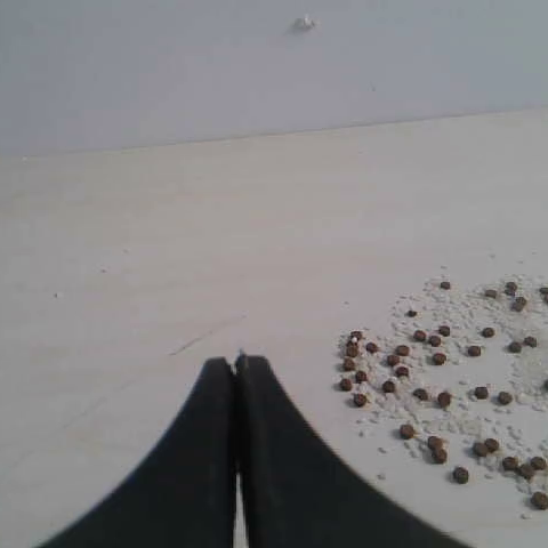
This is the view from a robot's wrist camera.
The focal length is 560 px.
> distance left right from fingers to the faint scratch near <209, 332> in centimetres?
1.5 cm left
> Would you say the beans near <482, 393> is less than 20 cm from the gripper's fingertips? Write 1 for yes and 0 for no.
0
> Teleop check — nudging the hand 10 cm forward, would it still be short of the faint scratch near <209, 332>? Write 1 for yes and 0 for no.
1
